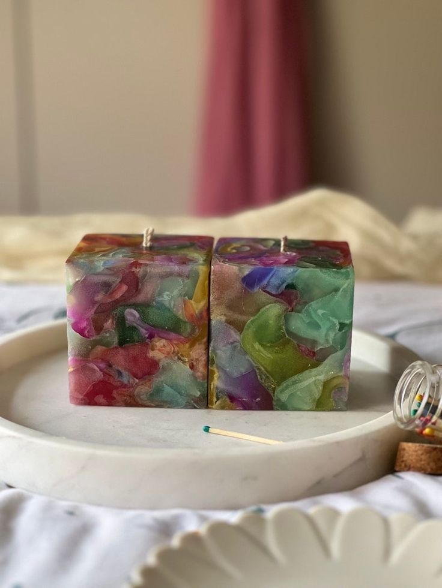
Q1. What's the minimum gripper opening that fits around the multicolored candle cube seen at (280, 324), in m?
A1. 0.072 m

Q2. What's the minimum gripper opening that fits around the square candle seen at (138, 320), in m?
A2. 0.073 m

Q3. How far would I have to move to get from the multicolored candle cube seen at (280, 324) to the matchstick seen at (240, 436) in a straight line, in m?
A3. 0.065 m

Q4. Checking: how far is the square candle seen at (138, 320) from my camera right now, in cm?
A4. 59.6 cm

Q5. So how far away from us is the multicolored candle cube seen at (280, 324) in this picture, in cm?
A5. 59.2 cm

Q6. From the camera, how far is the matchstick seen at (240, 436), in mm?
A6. 562 mm

